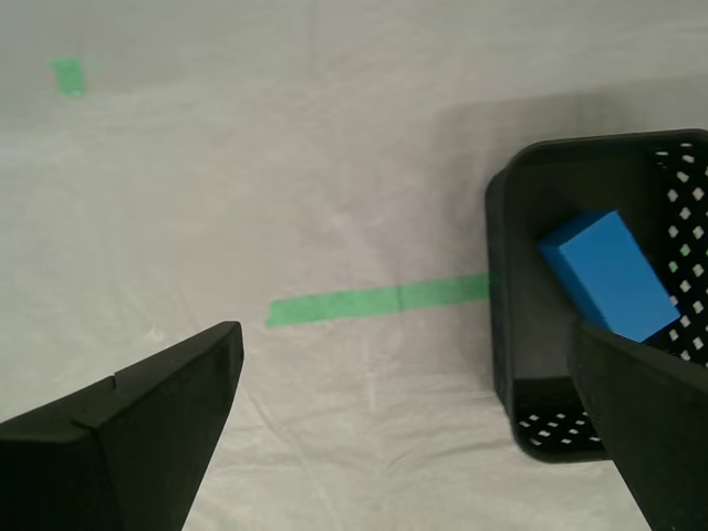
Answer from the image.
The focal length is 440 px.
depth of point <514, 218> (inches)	12
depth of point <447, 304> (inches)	12
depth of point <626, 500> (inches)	13
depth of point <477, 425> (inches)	13
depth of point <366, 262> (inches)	12
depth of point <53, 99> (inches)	12
